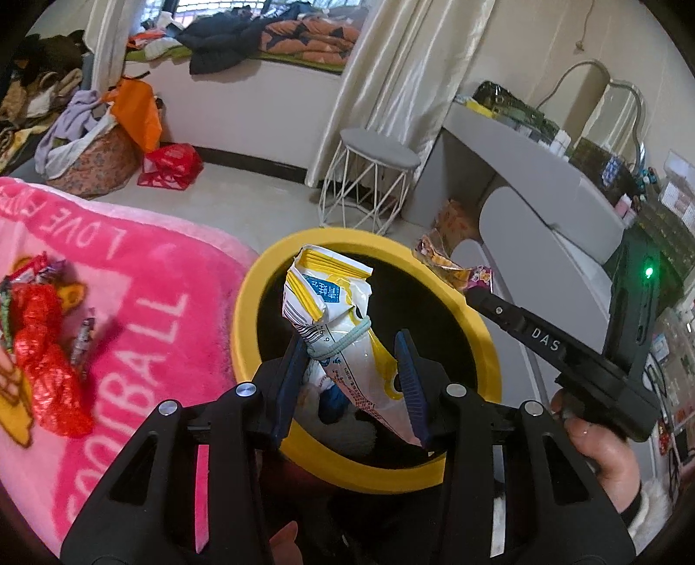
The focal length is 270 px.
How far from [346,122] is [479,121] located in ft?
1.841

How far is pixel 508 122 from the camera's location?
0.864m

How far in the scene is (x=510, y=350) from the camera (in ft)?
1.587

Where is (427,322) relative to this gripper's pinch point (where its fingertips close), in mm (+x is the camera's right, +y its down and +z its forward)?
(102, 23, 198)

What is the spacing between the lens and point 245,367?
15.3 centimetres

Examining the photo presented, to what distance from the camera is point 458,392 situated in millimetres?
74

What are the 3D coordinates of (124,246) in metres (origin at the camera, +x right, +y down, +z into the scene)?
(-0.243, -0.033, 0.215)

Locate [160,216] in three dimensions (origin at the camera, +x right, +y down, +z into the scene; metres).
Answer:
(-0.234, -0.075, 0.270)

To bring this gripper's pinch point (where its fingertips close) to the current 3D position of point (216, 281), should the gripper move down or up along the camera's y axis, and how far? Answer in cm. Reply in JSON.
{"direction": "up", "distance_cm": 3.0}

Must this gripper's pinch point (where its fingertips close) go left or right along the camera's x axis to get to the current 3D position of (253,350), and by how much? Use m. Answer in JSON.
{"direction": "left", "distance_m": 0.062}

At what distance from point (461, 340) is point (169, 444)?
1.007 feet

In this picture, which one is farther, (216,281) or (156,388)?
(216,281)

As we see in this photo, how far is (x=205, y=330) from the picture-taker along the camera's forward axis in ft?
0.672

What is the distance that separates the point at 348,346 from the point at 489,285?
15.0 centimetres

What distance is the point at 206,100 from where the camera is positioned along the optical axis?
3.450ft

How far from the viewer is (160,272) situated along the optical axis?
0.712ft

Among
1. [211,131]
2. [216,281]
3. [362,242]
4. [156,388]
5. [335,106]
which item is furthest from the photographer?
[211,131]

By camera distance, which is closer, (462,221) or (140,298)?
(140,298)

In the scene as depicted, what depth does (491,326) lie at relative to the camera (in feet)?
1.862

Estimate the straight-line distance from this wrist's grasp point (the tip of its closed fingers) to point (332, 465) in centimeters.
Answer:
8.0

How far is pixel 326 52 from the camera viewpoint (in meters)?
0.913

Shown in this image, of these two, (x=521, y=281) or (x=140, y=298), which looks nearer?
(x=140, y=298)

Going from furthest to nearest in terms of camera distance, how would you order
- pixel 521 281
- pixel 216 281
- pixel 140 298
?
pixel 521 281 > pixel 216 281 > pixel 140 298

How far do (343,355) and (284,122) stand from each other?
1388 mm

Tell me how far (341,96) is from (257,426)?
3.716ft

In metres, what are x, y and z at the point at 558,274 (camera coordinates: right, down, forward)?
(0.410, -0.005, 0.400)

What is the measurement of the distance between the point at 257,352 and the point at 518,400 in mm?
506
